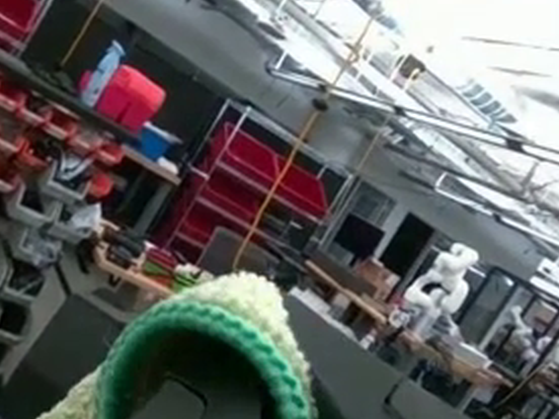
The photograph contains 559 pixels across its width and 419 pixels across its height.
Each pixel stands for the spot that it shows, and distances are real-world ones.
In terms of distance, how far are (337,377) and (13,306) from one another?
8.127 feet

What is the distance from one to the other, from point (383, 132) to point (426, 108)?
0.410 meters

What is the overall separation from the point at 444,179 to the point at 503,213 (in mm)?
547

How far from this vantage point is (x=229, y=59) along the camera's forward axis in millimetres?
5205

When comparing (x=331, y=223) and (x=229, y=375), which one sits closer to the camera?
(x=229, y=375)

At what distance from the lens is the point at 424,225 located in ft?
18.029

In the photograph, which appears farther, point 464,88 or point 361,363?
point 464,88

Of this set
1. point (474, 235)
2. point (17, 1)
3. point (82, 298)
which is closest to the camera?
point (82, 298)

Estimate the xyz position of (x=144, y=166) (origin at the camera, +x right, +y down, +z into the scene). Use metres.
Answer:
(-1.014, -0.317, 4.817)

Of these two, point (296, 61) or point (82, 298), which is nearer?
point (82, 298)

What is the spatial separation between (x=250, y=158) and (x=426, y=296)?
1965 millimetres

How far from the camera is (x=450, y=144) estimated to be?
220.08 inches

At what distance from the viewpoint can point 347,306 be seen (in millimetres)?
3919

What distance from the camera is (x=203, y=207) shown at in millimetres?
5044

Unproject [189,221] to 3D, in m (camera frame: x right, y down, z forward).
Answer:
(-0.705, 0.093, 5.004)

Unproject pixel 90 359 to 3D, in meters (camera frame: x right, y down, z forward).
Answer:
(-0.630, 0.497, 2.114)

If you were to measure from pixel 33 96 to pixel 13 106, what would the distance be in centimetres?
7.9

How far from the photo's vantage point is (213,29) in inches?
202.19

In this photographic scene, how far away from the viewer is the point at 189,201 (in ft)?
16.371

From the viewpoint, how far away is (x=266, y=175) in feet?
17.135

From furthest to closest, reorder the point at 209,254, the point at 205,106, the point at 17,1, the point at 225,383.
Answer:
the point at 205,106 → the point at 17,1 → the point at 209,254 → the point at 225,383

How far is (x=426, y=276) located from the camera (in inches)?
148.53

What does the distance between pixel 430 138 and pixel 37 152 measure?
395.9cm
